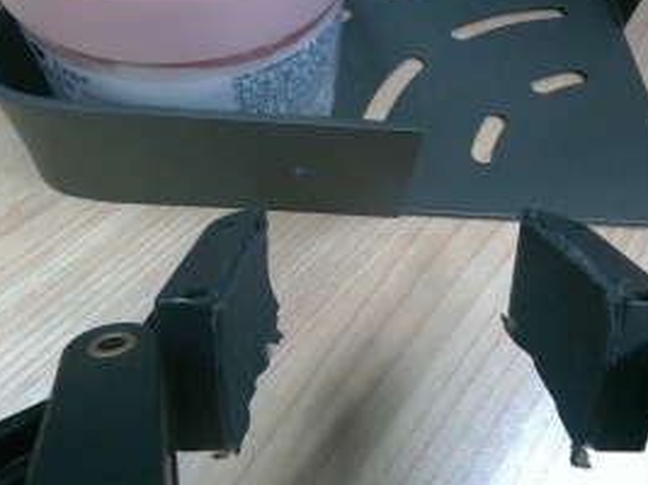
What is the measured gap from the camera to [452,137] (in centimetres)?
18.6

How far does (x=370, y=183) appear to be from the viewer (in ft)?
0.507

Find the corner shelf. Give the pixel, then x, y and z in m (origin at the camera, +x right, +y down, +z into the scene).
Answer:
(559, 151), at (0.084, -0.033, 0.184)

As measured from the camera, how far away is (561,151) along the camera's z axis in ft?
0.605

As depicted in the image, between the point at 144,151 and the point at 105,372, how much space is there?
95 millimetres

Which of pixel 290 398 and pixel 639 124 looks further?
pixel 639 124

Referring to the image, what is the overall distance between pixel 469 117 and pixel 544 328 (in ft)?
0.389

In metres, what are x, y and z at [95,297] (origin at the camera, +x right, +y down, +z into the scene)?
(-0.064, 0.015, 0.151)

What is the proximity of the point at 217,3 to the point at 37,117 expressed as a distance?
0.197 ft

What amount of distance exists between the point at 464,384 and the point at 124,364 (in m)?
0.102

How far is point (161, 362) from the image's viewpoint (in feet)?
0.222

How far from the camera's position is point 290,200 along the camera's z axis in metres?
0.163

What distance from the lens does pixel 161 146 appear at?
0.144 meters

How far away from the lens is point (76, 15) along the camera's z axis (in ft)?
0.379

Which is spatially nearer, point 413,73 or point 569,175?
point 569,175

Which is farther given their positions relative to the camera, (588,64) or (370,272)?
(588,64)

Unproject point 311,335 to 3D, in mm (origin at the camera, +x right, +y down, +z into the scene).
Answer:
(-3, 26, 148)

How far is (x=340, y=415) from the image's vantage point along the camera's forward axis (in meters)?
0.137
